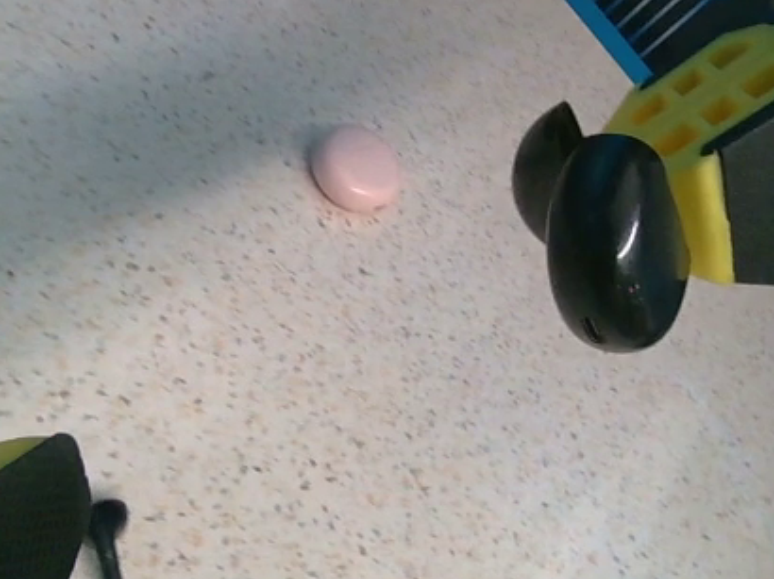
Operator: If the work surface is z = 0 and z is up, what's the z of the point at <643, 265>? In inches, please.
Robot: 8.0 inches
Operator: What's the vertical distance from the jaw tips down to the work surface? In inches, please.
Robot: 7.9 inches
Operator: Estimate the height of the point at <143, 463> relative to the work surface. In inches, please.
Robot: 0.0 inches
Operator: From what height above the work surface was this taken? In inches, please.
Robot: 11.0 inches
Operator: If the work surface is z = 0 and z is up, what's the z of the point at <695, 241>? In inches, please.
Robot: 7.7 inches
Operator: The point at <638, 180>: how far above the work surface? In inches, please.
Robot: 8.2 inches
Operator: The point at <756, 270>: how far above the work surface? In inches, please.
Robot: 7.9 inches
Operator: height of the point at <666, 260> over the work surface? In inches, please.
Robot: 7.9 inches
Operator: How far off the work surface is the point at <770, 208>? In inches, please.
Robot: 8.3 inches
